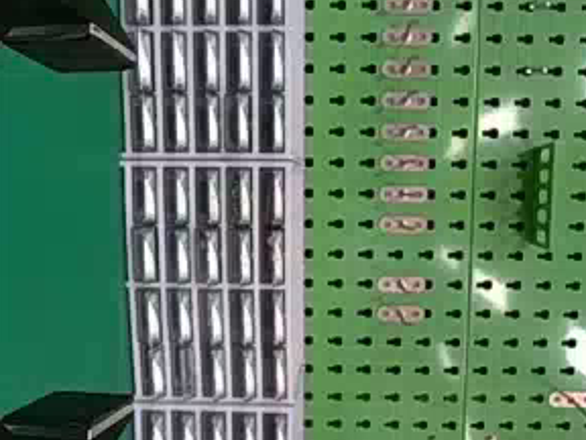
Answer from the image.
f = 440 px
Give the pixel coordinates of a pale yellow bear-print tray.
Not visible.
Can you tell how far the small green rack is from the camera? Roughly is fine.
About 647 millimetres.
If I'm looking through this camera, how far away is point <363, 328>? Roughly is fine.
About 726 millimetres.
